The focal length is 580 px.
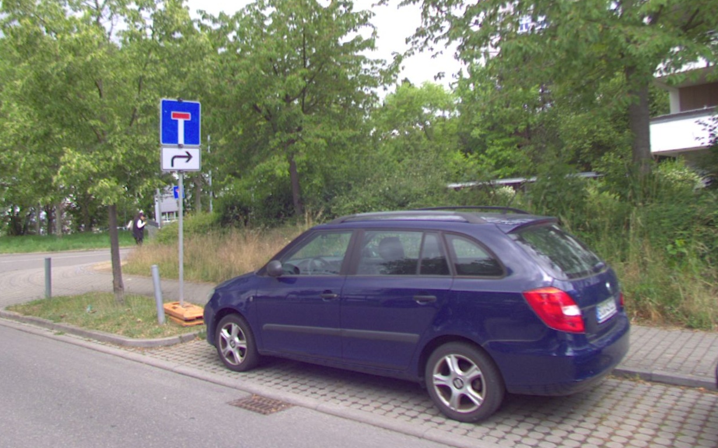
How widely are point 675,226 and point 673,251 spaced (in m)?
0.34

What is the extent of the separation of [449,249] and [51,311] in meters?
7.60

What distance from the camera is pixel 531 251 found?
13.9 feet

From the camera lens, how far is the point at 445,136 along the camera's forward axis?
181ft

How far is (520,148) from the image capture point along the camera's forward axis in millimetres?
57588

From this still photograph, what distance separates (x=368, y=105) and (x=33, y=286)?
906 cm

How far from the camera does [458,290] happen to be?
430 cm

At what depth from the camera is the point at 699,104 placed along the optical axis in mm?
25796

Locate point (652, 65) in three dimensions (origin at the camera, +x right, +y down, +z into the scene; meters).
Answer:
(3.50, -1.85, 7.29)

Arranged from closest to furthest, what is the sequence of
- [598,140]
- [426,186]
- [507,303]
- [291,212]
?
[507,303] < [426,186] < [291,212] < [598,140]

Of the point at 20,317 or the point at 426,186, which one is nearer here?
the point at 20,317

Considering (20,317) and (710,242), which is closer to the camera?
(710,242)

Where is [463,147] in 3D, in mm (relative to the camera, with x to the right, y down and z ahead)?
(11028, -7979, 63183)

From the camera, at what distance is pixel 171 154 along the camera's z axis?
7.63m

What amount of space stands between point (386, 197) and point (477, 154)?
45905 millimetres

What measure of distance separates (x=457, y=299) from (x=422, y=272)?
1.14 meters

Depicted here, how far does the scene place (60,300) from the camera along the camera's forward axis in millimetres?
11201

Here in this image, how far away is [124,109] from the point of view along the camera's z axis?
8535mm

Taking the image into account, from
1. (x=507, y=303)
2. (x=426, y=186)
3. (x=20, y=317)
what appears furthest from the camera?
(x=426, y=186)

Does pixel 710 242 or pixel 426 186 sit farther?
pixel 426 186

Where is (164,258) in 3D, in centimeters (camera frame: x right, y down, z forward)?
(-487, 85, 1418)

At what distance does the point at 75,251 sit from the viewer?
31.7 metres

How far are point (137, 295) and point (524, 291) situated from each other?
8902 mm
